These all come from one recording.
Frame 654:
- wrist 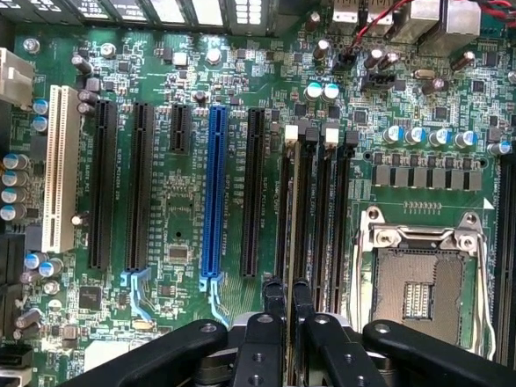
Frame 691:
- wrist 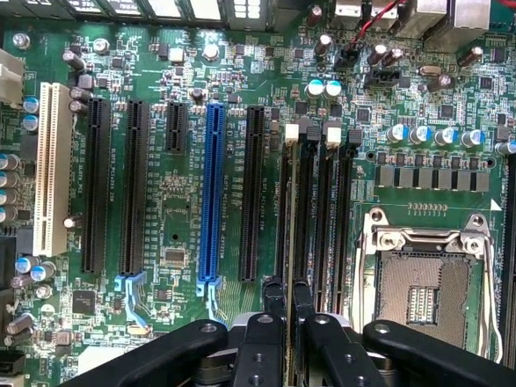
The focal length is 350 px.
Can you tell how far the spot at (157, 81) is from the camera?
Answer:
18.4 centimeters
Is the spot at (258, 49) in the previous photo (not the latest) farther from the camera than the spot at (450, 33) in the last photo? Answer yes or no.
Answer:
yes
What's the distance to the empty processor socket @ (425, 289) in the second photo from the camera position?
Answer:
18.6 centimeters
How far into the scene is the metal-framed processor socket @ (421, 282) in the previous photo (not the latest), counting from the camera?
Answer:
19.2 centimeters
